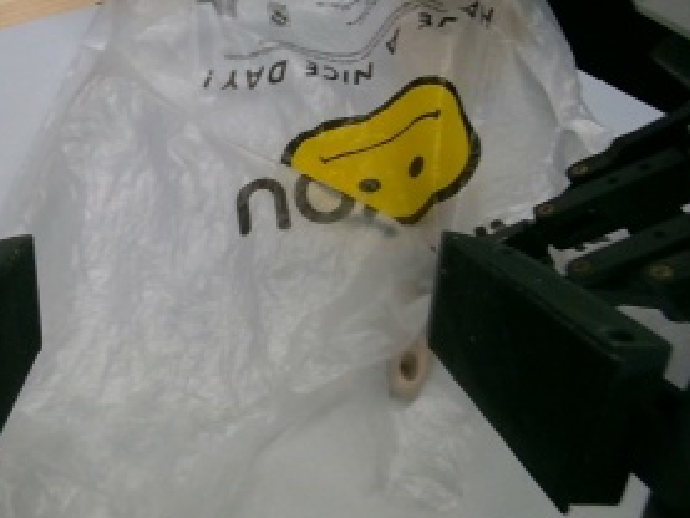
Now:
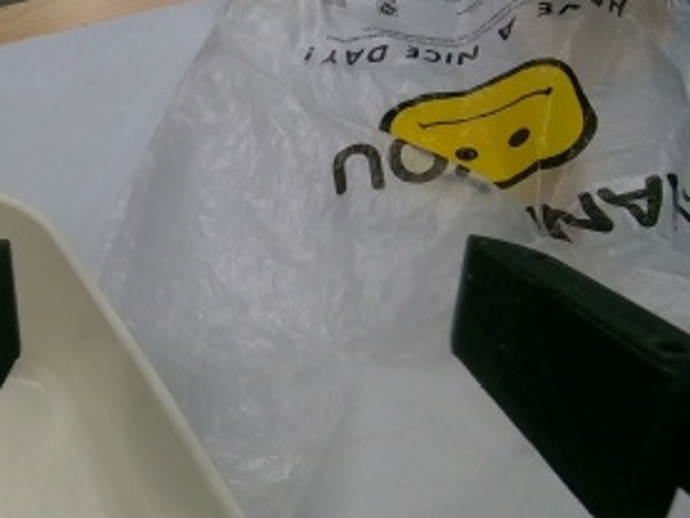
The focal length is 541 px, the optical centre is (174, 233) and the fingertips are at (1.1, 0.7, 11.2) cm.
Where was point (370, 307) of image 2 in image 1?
[275, 364]
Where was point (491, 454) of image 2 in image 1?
[387, 516]
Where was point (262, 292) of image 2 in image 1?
[158, 352]
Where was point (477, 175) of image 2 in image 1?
[384, 216]
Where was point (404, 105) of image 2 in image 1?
[305, 135]
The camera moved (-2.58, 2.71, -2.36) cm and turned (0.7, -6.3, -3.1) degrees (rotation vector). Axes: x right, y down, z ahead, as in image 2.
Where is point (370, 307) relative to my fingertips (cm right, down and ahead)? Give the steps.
Same point in image 1: (275, 364)
Lens distortion: small
With the camera's turn undone = (275, 364) rotated by (-0.7, 6.3, 3.1) degrees = (331, 382)
Parallax in y = 382 - 307 = 75 px
Pixels from centre = 382 - 233 = 149 px
Depth = (focal length * move down - pixels from centre * move ahead) / parallax = (541 * 2.71 - 149 * (-2.36)) / 75 = (1466.11 - (-351.64)) / 75 = 1817.75 / 75 = 24.2 cm
Right of the camera = (x - centre x) * depth / focal length = (370 - 174) * 24.2 / 541 = 8.8 cm
Down from the camera = (y - centre y) * depth / focal length = (307 - 233) * 24.2 / 541 = 3.3 cm
Offset = (right, down, depth) - fingertips = (8.8, 3.3, 24.2) - (1.1, 0.7, 11.2) = (7.7, 2.6, 13.0) cm
Between the fingers? no
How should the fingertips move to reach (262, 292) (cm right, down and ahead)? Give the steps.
Same point in image 1: (158, 352)
Lens distortion: small
With the camera's turn undone = (158, 352) rotated by (-0.7, 6.3, 3.1) degrees = (211, 360)
Parallax in y = 360 - 292 = 68 px
Pixels from centre = 360 - 233 = 127 px
Depth = (focal length * move down - pixels from centre * move ahead) / parallax = (541 * 2.71 - 127 * (-2.36)) / 68 = (1466.11 - (-299.72)) / 68 = 1765.83 / 68 = 26.0 cm
Right of the camera = (x - centre x) * depth / focal length = (262 - 174) * 26.0 / 541 = 4.2 cm
Down from the camera = (y - centre y) * depth / focal length = (292 - 233) * 26.0 / 541 = 2.8 cm
Offset = (right, down, depth) - fingertips = (4.2, 2.8, 26.0) - (1.1, 0.7, 11.2) = (3.1, 2.1, 14.8) cm
Between the fingers? no
